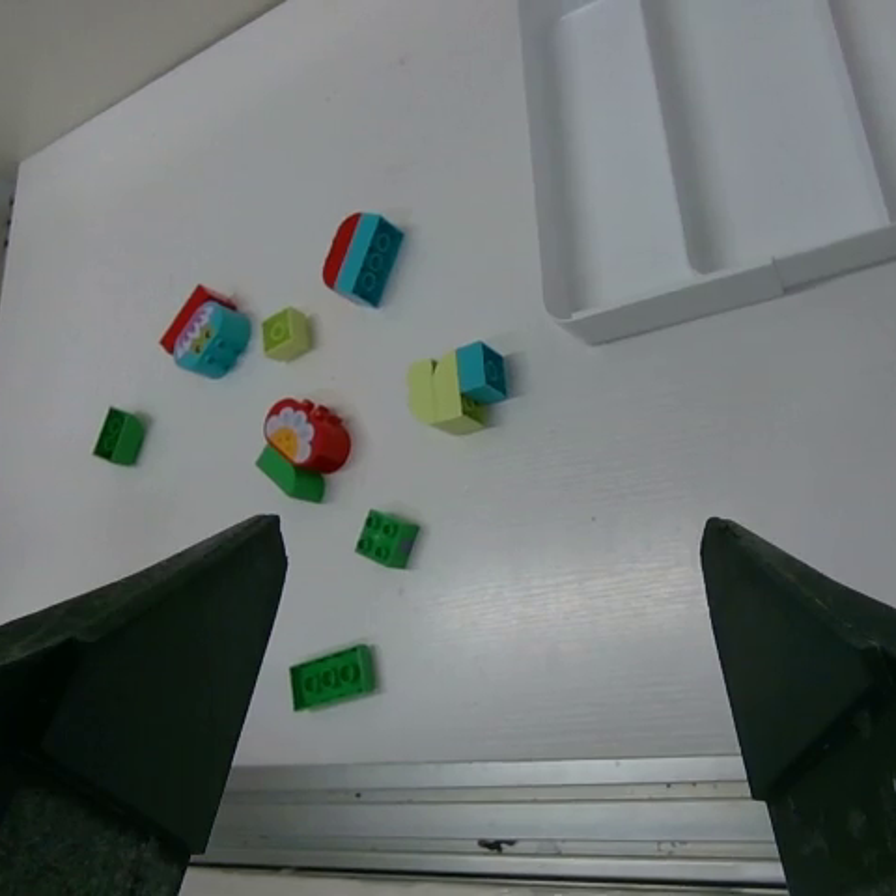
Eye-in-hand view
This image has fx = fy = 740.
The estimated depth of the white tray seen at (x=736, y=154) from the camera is 45.3 centimeters.
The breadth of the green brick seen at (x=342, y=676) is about 3.1 centimeters.
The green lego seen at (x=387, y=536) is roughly 3.6 centimeters across.
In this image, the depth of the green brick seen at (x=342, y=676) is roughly 49.7 centimeters.
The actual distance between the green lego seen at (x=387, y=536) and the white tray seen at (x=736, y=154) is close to 33.2 centimeters.
